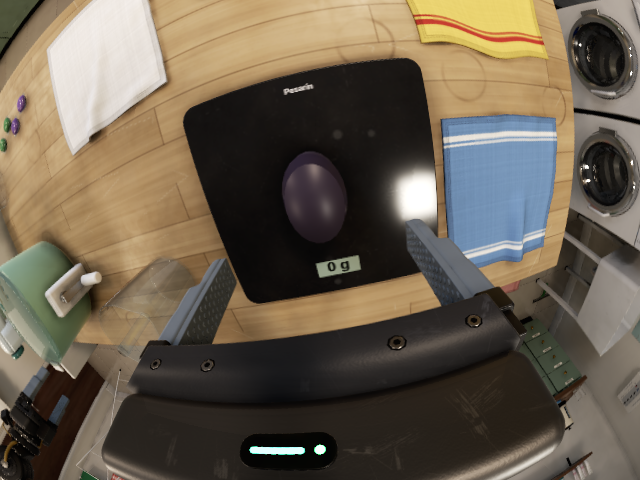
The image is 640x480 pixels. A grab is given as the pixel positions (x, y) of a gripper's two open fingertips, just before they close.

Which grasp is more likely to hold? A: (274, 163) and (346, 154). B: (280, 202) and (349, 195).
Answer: B

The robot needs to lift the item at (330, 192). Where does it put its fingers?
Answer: [[276, 197], [353, 194]]

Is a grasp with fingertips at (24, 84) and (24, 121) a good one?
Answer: Yes

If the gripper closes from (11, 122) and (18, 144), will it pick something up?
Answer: No

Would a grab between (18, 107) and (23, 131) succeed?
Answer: No

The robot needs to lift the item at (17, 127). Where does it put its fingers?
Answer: [[17, 114], [17, 139]]

